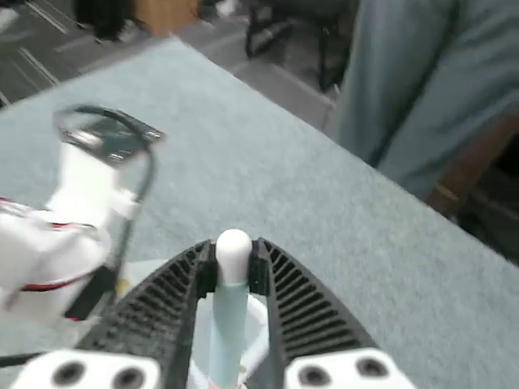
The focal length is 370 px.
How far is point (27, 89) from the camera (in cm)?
164.8
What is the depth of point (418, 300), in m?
0.418
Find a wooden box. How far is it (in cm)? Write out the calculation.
Location: (166, 13)
Opposite edges: (139, 18), (195, 18)
Apparent span = 195 - 139 = 56 px
Physical span ≈ 30.0 cm
Depth = focal length · physical span / apparent span = 370 · 30.0 / 56 = 198.2 cm
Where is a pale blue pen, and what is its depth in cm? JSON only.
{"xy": [227, 316], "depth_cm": 13.5}
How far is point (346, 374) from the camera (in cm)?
7.1
